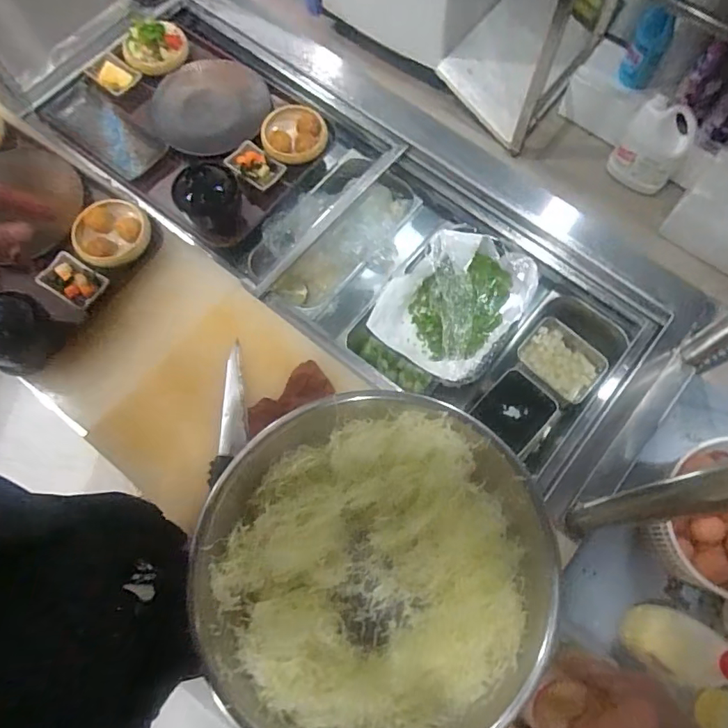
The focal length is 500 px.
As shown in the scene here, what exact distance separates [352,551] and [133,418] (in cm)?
35.9

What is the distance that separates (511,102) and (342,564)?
1792mm

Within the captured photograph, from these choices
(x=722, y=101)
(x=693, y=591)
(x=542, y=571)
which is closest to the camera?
(x=542, y=571)

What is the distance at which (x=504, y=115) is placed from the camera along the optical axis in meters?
1.84

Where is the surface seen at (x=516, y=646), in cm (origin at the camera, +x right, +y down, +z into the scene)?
(15.2, 28.0, 46.4)

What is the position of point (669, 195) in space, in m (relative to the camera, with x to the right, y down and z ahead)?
(1.012, -0.552, 1.631)

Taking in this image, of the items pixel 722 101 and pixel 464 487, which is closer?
pixel 464 487

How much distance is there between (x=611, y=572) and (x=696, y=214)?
1.34 m

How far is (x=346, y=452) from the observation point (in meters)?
0.56

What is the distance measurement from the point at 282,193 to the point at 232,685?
69.5 cm

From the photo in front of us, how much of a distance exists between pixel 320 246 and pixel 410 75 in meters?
1.28

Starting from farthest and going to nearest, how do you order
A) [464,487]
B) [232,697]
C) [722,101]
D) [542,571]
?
1. [722,101]
2. [464,487]
3. [542,571]
4. [232,697]

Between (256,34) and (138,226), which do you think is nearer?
(138,226)

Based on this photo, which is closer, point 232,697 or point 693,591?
point 232,697

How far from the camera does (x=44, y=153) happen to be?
2.803 feet

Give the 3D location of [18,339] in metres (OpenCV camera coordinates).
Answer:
(-0.447, -0.028, 0.683)

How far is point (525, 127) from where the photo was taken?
6.010 ft

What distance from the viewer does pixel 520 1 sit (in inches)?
67.17

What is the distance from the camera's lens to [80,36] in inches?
38.97

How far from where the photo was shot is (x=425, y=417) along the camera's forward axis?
557 mm

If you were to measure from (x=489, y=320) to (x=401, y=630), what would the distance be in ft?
1.47

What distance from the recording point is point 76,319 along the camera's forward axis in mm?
784

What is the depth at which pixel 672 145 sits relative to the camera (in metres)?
1.57
